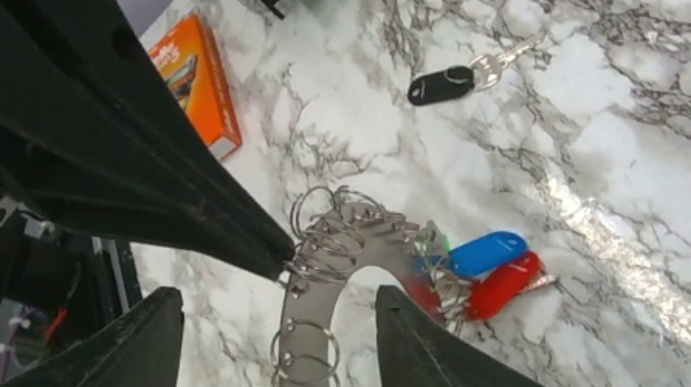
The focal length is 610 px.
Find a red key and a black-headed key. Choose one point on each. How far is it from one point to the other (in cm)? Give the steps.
Red key: at (502, 285), depth ≈ 31.2 cm
Black-headed key: at (440, 85), depth ≈ 40.3 cm
Offset across the image ≈ 12.3 cm
Depth offset = 40.3 − 31.2 = 9.1 cm
Total distance = √(offset across the image² + depth offset²) = √(12.3² + 9.1²) = 15.3 cm
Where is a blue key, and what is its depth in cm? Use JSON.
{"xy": [487, 253], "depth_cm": 31.6}
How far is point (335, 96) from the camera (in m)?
0.469
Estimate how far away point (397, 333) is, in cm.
11.4
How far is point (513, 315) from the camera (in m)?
0.319
